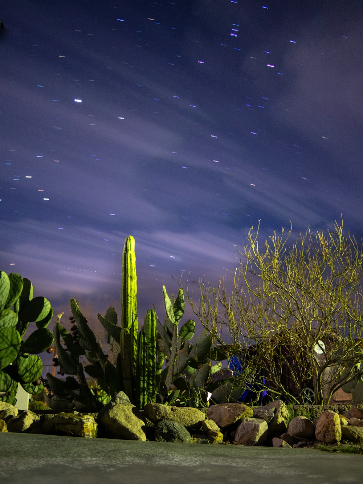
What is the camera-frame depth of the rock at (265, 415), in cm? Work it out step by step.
Edge pixels: (253, 414), (274, 414)
Actual size parallel to the image plane: about 25.8 cm
Apparent size = 274 - 253 = 21 px
Focal length: about 430 px
Distance = focal length * actual size / apparent size = 430 * 25.8 / 21 = 528.3 cm
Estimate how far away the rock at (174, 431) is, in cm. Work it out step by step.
Edge pixels: (154, 432), (190, 435)
Actual size parallel to the image plane: about 36.5 cm
Apparent size = sqrt((190 - 154)^2 + (435 - 432)^2) = 36 px
Distance = focal length * actual size / apparent size = 430 * 36.5 / 36 = 436.0 cm
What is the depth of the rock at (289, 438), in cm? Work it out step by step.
Edge pixels: (281, 434), (294, 443)
Actual size parallel to the image plane: about 18.3 cm
Apparent size = sqrt((294 - 281)^2 + (443 - 434)^2) = 16 px
Distance = focal length * actual size / apparent size = 430 * 18.3 / 16 = 491.8 cm
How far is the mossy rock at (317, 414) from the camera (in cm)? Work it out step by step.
Edge pixels: (315, 405), (315, 423)
Actual size parallel to the image plane: about 23.9 cm
Apparent size = 423 - 405 = 18 px
Distance = focal length * actual size / apparent size = 430 * 23.9 / 18 = 570.9 cm
